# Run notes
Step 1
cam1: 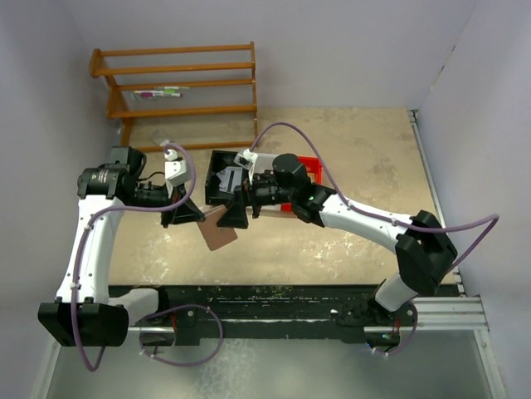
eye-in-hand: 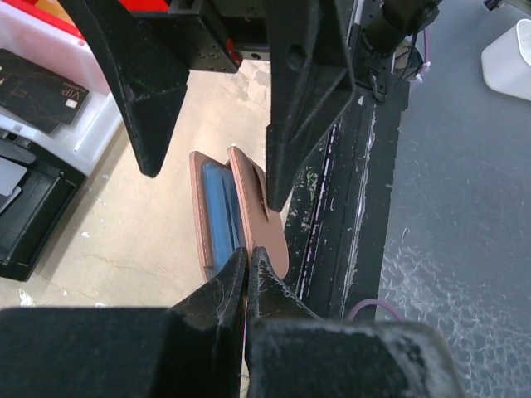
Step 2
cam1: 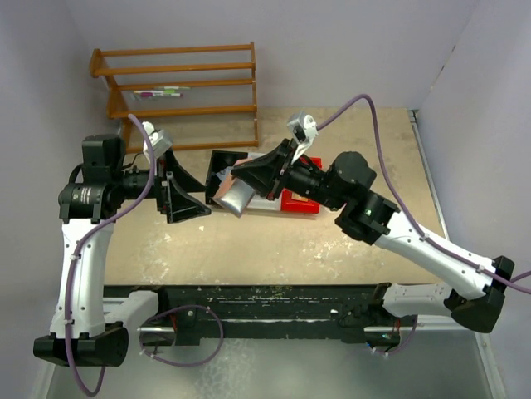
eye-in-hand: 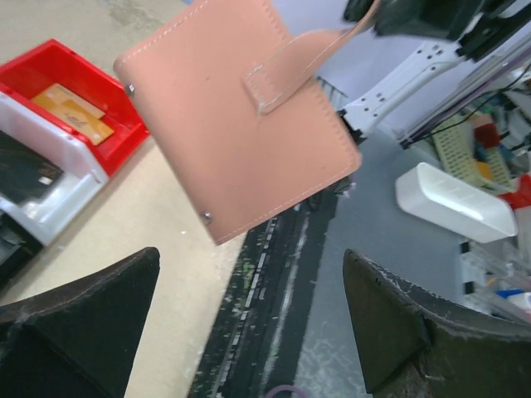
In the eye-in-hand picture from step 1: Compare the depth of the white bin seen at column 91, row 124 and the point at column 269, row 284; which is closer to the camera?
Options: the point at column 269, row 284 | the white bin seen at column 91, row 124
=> the point at column 269, row 284
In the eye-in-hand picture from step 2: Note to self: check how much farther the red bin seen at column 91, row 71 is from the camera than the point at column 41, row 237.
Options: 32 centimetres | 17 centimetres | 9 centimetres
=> 9 centimetres
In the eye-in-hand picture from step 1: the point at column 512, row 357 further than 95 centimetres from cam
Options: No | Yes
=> No
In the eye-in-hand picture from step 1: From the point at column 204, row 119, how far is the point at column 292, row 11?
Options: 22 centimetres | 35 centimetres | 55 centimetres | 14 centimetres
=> 35 centimetres
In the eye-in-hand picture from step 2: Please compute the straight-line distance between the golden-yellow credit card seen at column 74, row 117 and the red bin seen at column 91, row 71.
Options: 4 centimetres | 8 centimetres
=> 8 centimetres
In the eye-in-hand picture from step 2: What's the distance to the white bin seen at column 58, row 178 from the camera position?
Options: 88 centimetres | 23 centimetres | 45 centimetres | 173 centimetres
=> 45 centimetres
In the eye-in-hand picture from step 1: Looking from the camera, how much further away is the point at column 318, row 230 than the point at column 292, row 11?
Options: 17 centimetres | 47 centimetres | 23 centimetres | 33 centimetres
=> 33 centimetres
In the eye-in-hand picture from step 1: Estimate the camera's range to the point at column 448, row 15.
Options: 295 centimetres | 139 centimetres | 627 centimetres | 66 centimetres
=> 66 centimetres
